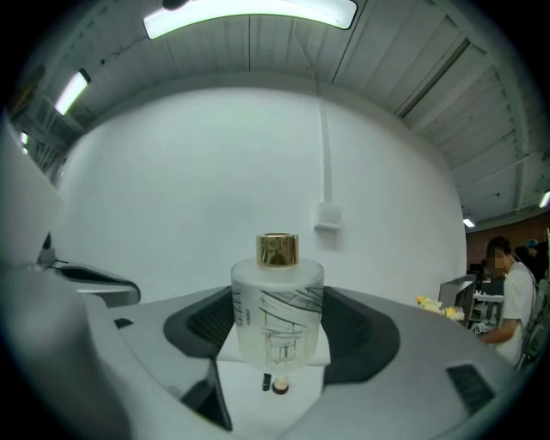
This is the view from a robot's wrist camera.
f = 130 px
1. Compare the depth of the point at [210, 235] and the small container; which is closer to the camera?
That would be the small container.
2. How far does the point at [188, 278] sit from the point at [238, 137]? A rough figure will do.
About 60 centimeters, straight-line.
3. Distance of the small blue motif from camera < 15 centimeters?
I can't tell, because I don't see any small blue motif.
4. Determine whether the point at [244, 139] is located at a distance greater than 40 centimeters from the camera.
Yep.
